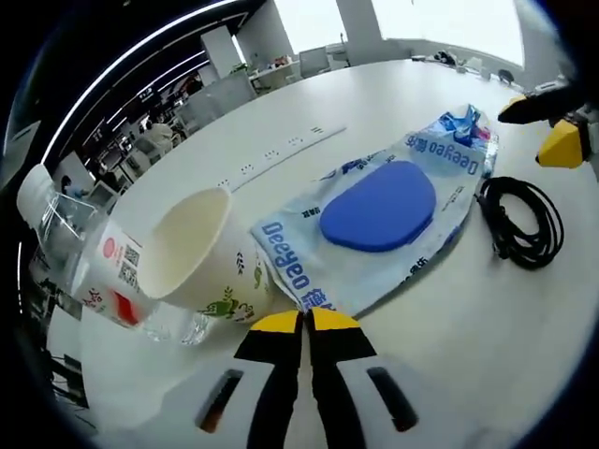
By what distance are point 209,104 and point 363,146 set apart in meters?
1.35

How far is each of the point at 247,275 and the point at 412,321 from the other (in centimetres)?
10.3

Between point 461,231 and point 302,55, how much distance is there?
3.10 metres

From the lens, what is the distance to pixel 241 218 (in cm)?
20.6

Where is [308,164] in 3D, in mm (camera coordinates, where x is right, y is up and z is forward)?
(4, 72, 236)

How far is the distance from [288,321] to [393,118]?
31.8 cm

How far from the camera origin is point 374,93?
371 millimetres

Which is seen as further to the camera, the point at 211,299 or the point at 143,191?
the point at 143,191

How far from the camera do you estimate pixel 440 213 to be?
0.424 ft

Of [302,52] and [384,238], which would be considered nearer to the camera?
[384,238]

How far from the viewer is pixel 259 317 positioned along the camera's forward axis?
125 mm

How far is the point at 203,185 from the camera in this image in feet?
0.95

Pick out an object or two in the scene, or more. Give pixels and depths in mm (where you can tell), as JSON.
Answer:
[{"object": "tipped paper cup", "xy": [192, 253]}, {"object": "white printed package", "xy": [296, 245], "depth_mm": 146}, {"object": "coiled black cable", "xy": [524, 220]}, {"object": "white table", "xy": [487, 346]}, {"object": "blue tissue pack", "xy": [463, 122]}, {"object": "plastic bottle", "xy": [89, 272]}]

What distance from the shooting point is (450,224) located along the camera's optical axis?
119 mm

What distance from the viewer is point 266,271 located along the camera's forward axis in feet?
0.41

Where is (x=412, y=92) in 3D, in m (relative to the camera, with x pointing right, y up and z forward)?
(0.253, 0.308, 0.341)

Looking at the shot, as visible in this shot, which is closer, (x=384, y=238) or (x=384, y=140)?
(x=384, y=238)

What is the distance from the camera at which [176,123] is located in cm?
216.0
